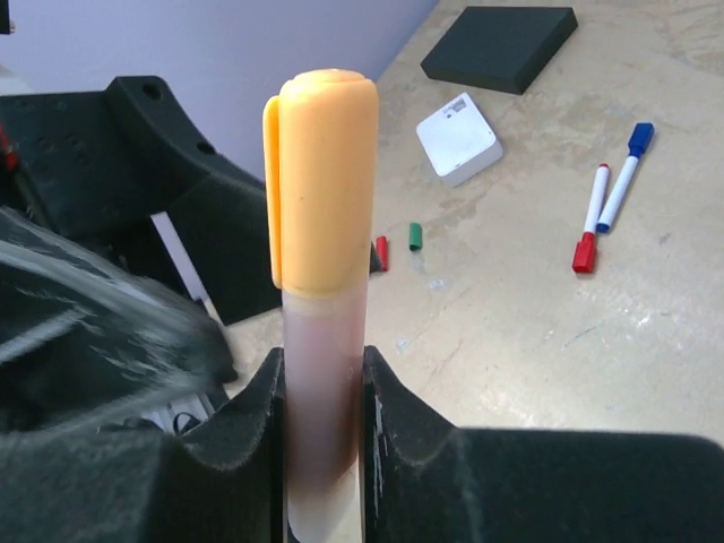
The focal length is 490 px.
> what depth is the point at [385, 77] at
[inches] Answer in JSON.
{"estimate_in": 28.6}
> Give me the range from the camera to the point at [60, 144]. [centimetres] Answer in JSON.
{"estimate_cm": 15.9}
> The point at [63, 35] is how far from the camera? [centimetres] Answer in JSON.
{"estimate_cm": 51.8}
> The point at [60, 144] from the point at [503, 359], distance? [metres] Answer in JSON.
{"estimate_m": 0.352}
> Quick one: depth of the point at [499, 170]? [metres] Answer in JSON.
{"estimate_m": 0.513}
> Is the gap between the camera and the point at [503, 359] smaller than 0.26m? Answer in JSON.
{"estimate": false}
